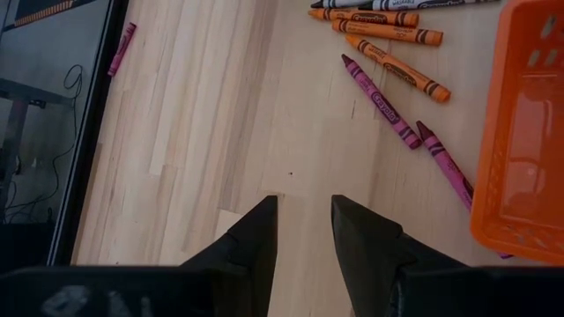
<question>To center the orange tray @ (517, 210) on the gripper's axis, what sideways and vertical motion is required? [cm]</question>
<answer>right: 12.0, then down: 2.4</answer>
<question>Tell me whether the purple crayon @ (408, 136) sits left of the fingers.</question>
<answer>Nope.</answer>
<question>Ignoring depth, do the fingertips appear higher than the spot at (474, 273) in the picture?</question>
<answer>Yep.</answer>
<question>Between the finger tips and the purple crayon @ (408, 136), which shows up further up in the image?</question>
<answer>The purple crayon @ (408, 136).</answer>
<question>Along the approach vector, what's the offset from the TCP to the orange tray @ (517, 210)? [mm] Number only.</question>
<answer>43</answer>
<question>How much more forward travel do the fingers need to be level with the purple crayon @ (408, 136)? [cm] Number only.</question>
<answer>8.8</answer>
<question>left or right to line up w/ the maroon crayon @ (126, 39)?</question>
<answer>left</answer>
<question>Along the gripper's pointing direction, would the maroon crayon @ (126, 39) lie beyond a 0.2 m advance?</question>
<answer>Yep.</answer>
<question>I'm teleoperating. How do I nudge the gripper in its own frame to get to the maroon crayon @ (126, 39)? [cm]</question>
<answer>left: 23.4, then up: 8.1, then forward: 33.6</answer>
